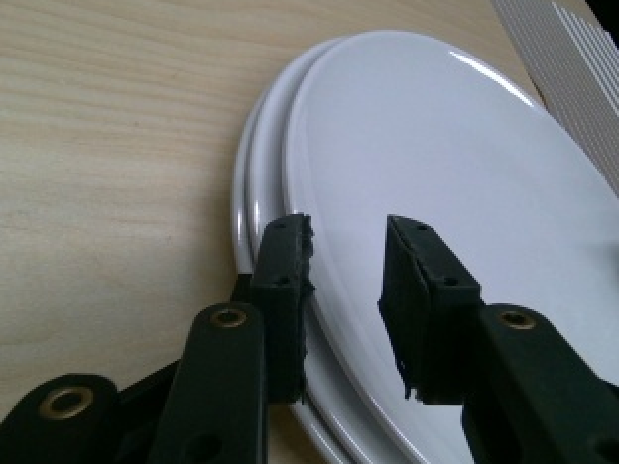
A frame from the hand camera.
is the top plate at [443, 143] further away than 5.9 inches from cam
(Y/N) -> Y
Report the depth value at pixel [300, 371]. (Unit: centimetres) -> about 8.1 centimetres
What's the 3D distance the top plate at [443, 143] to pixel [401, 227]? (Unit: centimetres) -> about 13.0 centimetres
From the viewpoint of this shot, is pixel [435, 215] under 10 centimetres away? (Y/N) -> N
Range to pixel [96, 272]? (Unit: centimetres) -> about 11.5 centimetres
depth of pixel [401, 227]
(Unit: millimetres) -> about 94 millimetres
